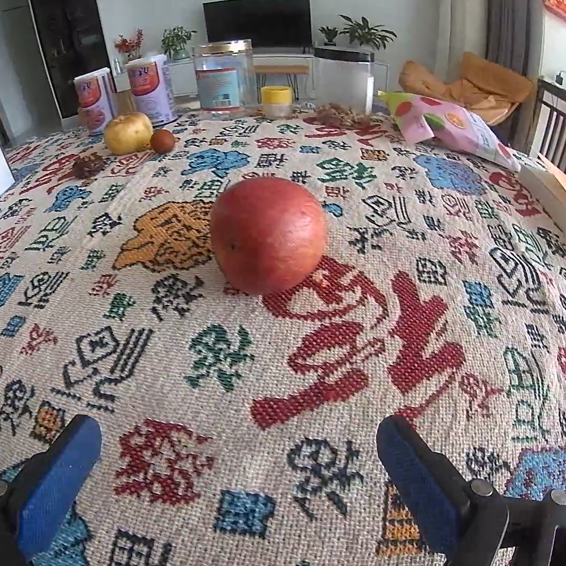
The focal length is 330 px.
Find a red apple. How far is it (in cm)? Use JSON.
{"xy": [268, 234], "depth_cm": 14.8}
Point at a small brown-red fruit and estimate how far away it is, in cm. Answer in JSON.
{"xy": [161, 141], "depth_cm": 34.3}
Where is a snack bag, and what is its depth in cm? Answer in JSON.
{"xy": [453, 125], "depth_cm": 29.7}
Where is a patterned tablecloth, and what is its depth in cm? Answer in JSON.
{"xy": [339, 361], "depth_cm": 16.4}
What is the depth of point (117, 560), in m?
0.11
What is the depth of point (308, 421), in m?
0.14
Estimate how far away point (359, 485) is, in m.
0.12
